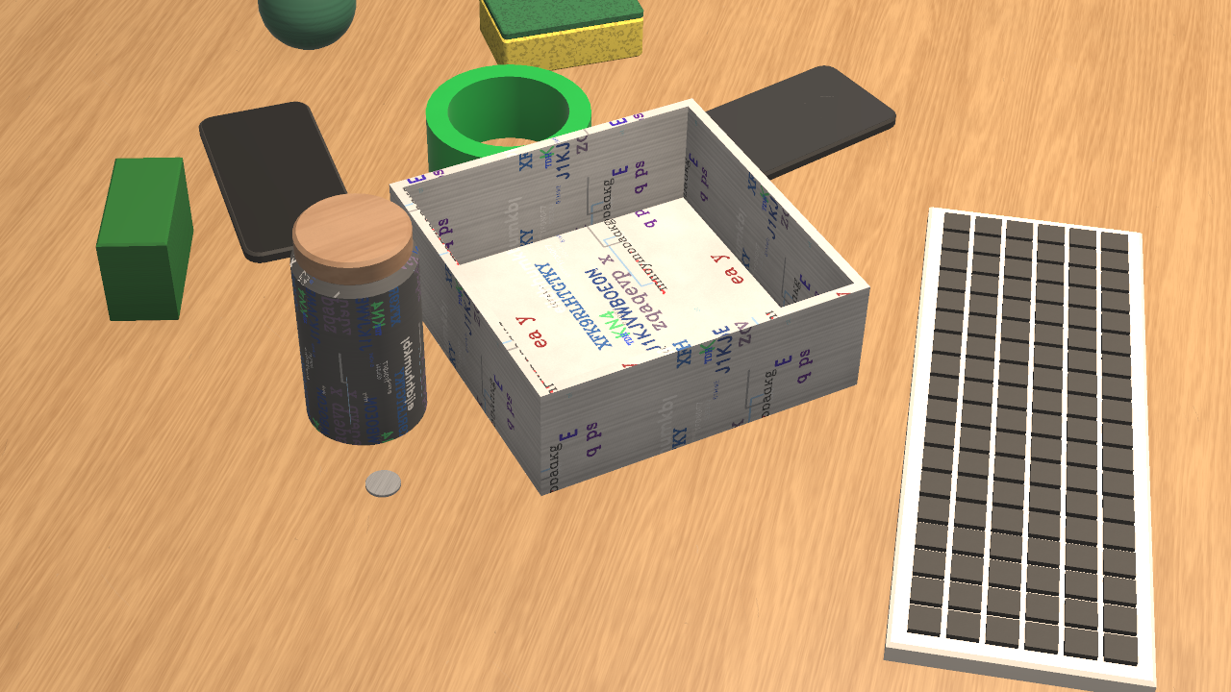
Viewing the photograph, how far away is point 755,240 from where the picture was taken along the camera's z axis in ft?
3.87

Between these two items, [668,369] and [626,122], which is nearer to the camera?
[668,369]

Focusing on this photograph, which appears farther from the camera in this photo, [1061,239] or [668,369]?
[1061,239]

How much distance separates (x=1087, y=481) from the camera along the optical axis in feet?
3.46

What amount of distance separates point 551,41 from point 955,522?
485 millimetres

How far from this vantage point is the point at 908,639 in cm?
97.4

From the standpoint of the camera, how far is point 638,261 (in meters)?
1.21

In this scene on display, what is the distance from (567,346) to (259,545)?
0.22 metres

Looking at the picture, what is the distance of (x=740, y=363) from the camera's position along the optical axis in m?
1.07

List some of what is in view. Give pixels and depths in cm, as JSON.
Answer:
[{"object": "block", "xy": [145, 239], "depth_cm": 112.5}, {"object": "phone", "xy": [802, 119], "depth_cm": 131.2}]

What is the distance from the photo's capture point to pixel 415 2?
4.676ft

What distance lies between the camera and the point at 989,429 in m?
1.08

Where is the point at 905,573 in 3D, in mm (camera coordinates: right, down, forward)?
(146, 115, 1007)

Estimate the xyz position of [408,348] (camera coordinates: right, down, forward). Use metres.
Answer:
(-0.109, 0.001, 1.051)

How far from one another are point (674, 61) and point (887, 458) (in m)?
0.40

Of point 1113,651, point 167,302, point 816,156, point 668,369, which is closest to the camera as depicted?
point 1113,651

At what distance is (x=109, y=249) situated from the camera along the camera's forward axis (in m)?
1.12

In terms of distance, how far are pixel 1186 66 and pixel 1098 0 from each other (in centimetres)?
9.6
